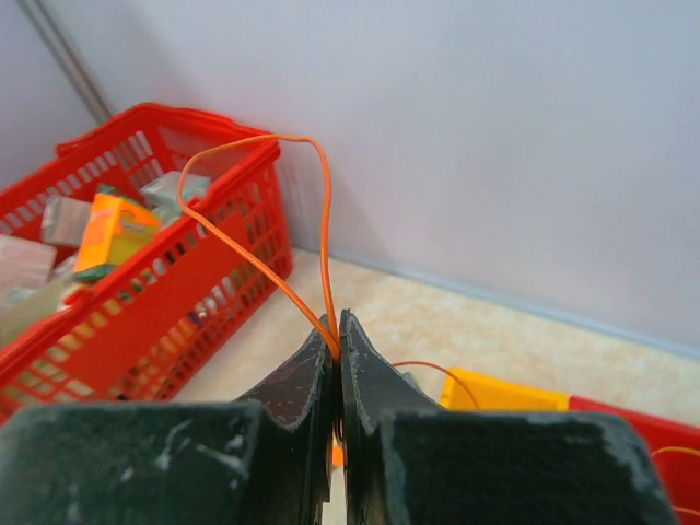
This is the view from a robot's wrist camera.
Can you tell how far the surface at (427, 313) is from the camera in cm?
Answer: 61.2 cm
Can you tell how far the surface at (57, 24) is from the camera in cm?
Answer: 64.4 cm
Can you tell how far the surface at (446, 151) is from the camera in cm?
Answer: 48.7 cm
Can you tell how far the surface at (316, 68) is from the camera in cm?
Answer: 49.1 cm
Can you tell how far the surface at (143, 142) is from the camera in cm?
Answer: 69.9 cm
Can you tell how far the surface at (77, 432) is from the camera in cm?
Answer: 3.2 cm
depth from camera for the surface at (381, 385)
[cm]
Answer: 8.7 cm
